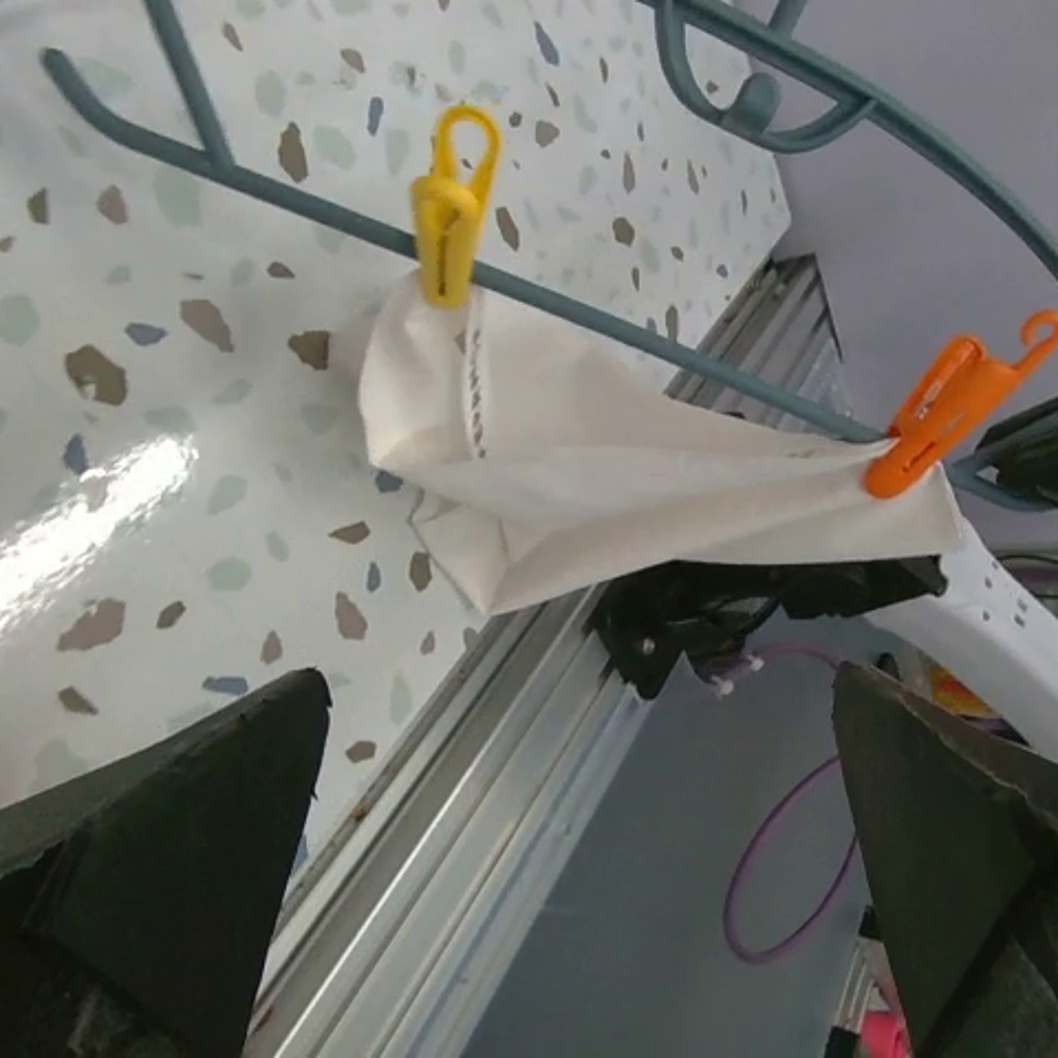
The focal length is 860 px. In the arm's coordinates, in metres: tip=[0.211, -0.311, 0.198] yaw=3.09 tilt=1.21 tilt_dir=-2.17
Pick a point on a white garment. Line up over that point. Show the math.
White garment: pixel (563, 474)
Where the gripper would land: (94, 647)
Gap right in the image ≈ 0.105 m
Gap up in the image ≈ 0.058 m
Image right, in the arm's axes = (cos(yaw), sin(yaw)) = (cos(3.09), sin(3.09)) = (-0.999, 0.052)
Image up, in the arm's axes = (-sin(yaw), cos(yaw)) = (-0.052, -0.999)
Move = gap right · image right + gap up · image up = 0.105 · (-0.999, 0.052) + 0.058 · (-0.052, -0.999) = (-0.108, -0.052) m
Target = tip + move = (0.211, -0.311) + (-0.108, -0.052) = (0.103, -0.363) m
Length of the move = √((-0.108)² + (-0.052)²) = 0.120 m
Already lined up (within 0.02 m)? 0.120 ≥ 0.02, so no
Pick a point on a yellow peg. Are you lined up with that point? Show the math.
Yellow peg: pixel (450, 208)
Where the gripper would land: (94, 647)
Gap right in the image ≈ 0.023 m
Gap up in the image ≈ 0.110 m
Image right, in the arm's axes = (cos(yaw), sin(yaw)) = (cos(3.09), sin(3.09)) = (-0.999, 0.052)
Image up, in the arm's axes = (-sin(yaw), cos(yaw)) = (-0.052, -0.999)
Move = gap right · image right + gap up · image up = 0.023 · (-0.999, 0.052) + 0.110 · (-0.052, -0.999) = (-0.029, -0.109) m
Target = tip + move = (0.211, -0.311) + (-0.029, -0.109) = (0.182, -0.420) m
Length of the move = √((-0.029)² + (-0.109)²) = 0.113 m
Lined up (within 0.02 m)? 0.113 ≥ 0.02, so no
